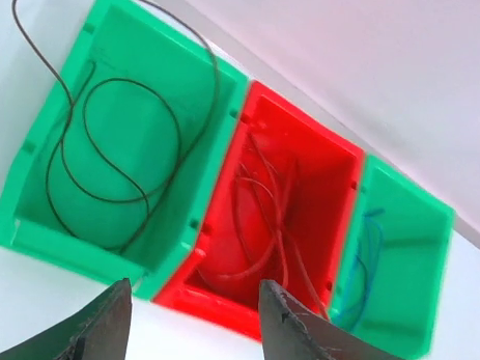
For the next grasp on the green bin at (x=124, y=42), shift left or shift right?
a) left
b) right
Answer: a)
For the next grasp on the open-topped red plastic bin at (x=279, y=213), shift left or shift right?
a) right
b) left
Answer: a)
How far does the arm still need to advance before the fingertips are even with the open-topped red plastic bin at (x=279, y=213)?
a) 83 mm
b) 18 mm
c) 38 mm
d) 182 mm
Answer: d)
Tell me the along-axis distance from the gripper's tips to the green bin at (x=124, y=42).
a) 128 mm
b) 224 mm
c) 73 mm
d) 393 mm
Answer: b)
